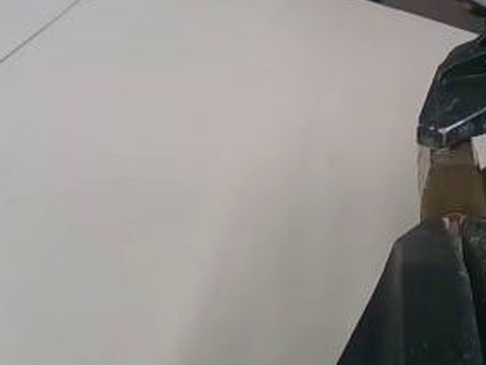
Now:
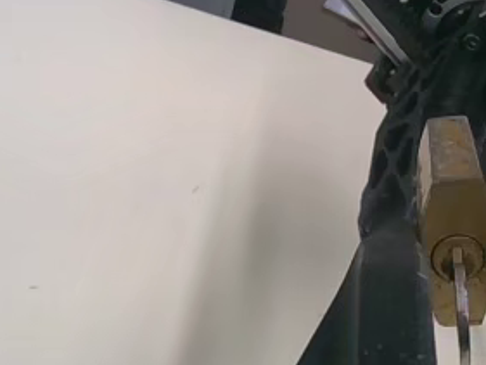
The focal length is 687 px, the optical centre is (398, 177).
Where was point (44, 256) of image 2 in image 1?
[198, 218]
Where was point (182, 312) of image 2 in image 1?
[324, 272]
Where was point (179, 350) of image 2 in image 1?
[324, 308]
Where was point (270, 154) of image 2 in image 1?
[392, 123]
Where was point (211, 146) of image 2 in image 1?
[337, 115]
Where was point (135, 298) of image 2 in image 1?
[281, 258]
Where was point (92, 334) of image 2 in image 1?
[246, 291]
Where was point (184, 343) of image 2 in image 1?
[328, 301]
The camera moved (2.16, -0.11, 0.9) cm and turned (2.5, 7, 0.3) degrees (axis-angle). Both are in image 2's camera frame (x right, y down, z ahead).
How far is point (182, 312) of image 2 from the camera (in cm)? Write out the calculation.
Match in image 1: (324, 272)
Lens distortion: small
With the camera's turn undone = (324, 272) rotated by (-2.5, -7, -0.3) degrees = (237, 306)
Parallax in x = 237 - 182 = 55 px
Pixels from centre = 237 - 398 = -161 px
Depth = (focal length * move right - pixels from centre * move ahead) / parallax = (687 * 2.16 - (-161) * 0.9) / 55 = (1483.92 - (-144.9)) / 55 = 1628.82 / 55 = 29.6 cm
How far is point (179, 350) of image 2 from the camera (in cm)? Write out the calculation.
Match in image 1: (324, 308)
Lens distortion: small
With the camera's turn undone = (324, 308) rotated by (-2.5, -7, -0.3) degrees = (237, 343)
Parallax in x = 237 - 179 = 58 px
Pixels from centre = 237 - 398 = -161 px
Depth = (focal length * move right - pixels from centre * move ahead) / parallax = (687 * 2.16 - (-161) * 0.9) / 58 = (1483.92 - (-144.9)) / 58 = 1628.82 / 58 = 28.1 cm
